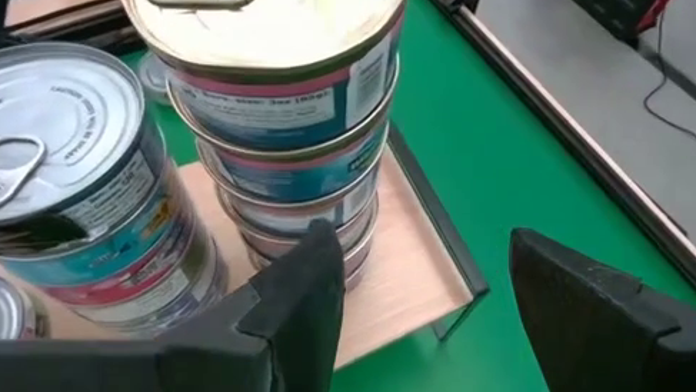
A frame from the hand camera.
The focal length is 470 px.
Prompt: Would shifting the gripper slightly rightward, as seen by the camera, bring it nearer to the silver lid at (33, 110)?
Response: No.

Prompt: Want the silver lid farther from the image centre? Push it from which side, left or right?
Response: Right.

